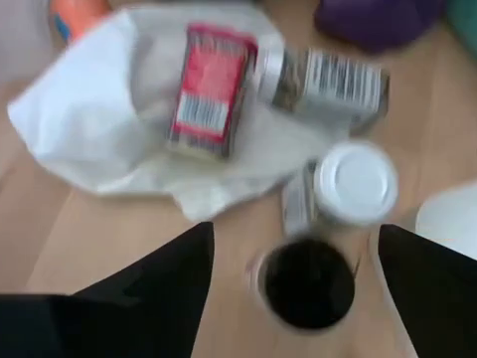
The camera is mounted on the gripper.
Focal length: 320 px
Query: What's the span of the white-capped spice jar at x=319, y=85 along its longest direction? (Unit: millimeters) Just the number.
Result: 106
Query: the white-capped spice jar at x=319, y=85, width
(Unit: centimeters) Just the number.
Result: 5.5
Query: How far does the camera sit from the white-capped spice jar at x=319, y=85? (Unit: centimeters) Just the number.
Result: 25.7
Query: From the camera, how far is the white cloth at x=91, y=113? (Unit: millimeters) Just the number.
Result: 207
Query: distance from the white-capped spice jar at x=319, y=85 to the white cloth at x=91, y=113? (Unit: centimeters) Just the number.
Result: 16.7
